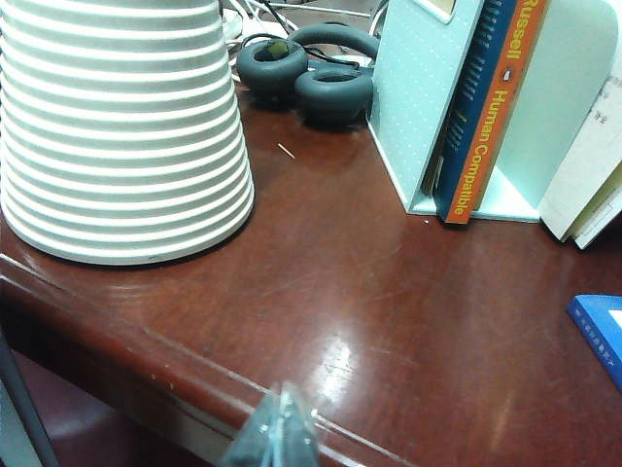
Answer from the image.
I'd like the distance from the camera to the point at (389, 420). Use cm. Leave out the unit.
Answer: 21.0
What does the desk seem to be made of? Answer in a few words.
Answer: Polished reddish-brown wood
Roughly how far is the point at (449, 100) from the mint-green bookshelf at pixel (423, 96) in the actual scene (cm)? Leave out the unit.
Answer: 4.3
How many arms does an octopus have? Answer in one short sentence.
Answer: An octopus has eight arms.
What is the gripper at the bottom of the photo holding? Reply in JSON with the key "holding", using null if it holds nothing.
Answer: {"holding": null}
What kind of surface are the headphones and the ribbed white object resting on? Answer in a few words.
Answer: A glossy brown desk
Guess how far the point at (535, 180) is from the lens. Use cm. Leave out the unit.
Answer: 39.9
